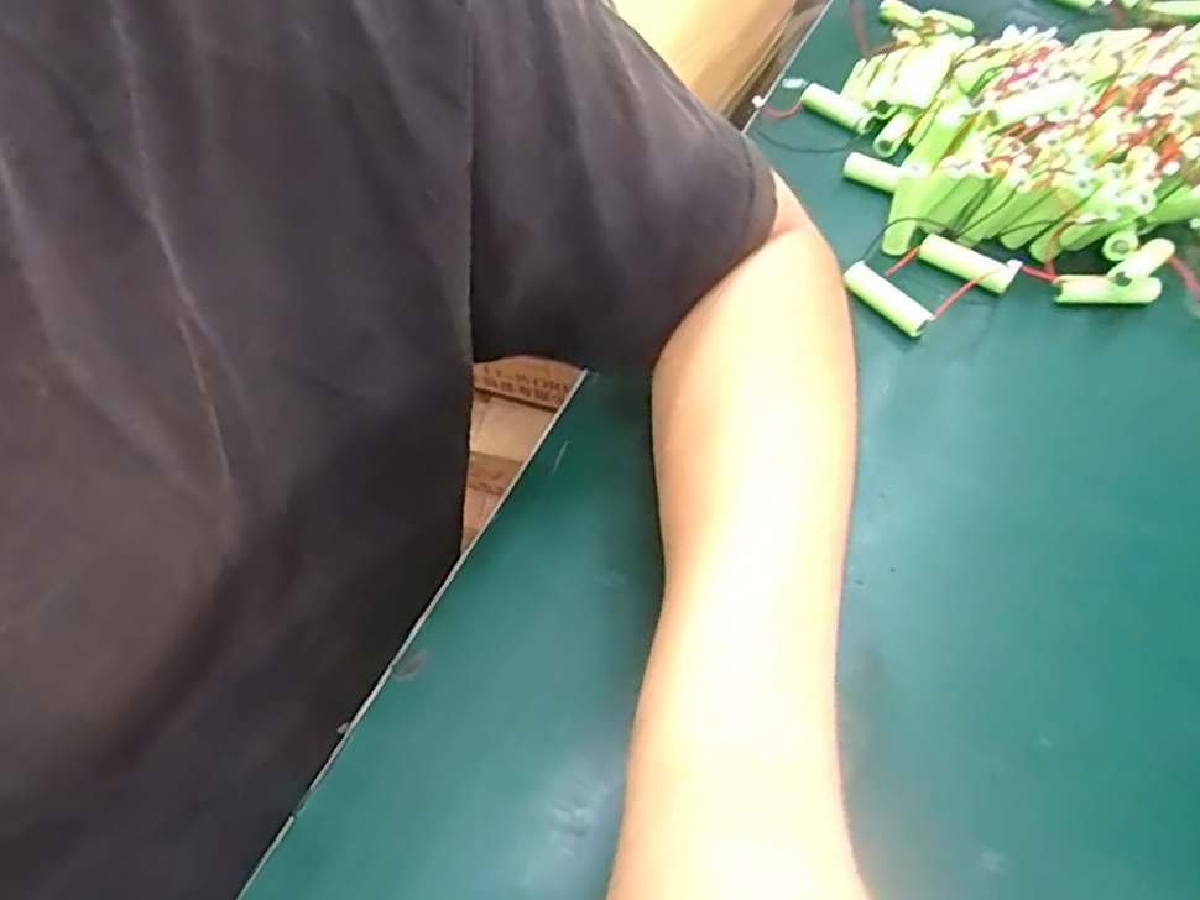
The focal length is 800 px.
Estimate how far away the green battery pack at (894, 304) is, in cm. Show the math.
Edges: (846, 270), (925, 329)
Physical span ~ 5.2 cm
Span in pixels = sqrt((925 - 846)**2 + (329 - 270)**2) = 99 px
Depth = focal length * physical span / span in pixels = 800 * 5.2 / 99 = 42.0 cm
